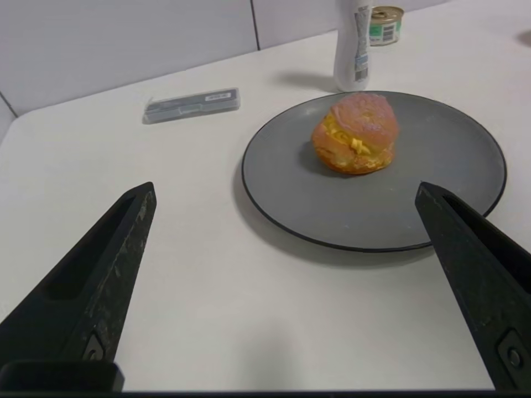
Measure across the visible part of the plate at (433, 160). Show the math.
Actual size ~ 22.0 cm
Edges: (240, 171), (506, 171)
Apparent size = 506 - 240 = 266 px
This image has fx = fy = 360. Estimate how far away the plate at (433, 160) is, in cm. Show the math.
Depth = focal length * actual size / apparent size = 360 * 22.0 / 266 = 29.8 cm
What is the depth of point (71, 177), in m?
0.412
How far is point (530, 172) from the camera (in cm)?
30.4
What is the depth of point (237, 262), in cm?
28.8
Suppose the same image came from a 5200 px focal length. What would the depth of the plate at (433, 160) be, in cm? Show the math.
Depth = focal length * actual size / apparent size = 5200 * 22.0 / 266 = 430.1 cm
